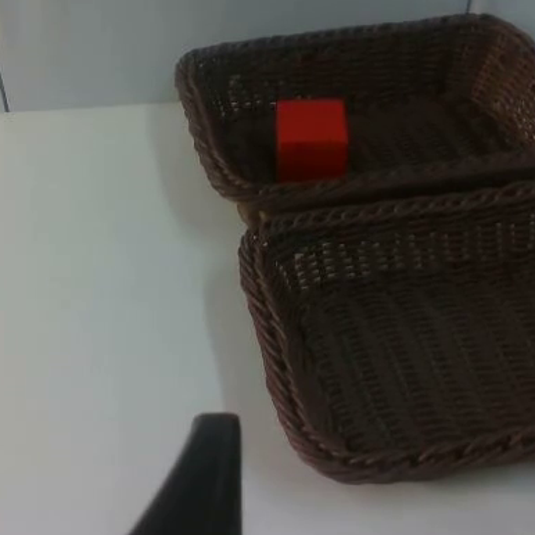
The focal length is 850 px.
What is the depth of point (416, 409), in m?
0.50
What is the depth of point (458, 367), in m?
0.52
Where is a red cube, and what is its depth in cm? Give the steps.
Position in the image: (309, 137)
Endpoints: (276, 141), (347, 139)
Size in the image = √((347 - 276)² + (141 - 139)²) = 71 px
True size ≈ 5.0 cm
Depth = focal length · true size / size in the image = 850 · 5.0 / 71 = 59.9 cm
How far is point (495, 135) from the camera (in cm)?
69.4
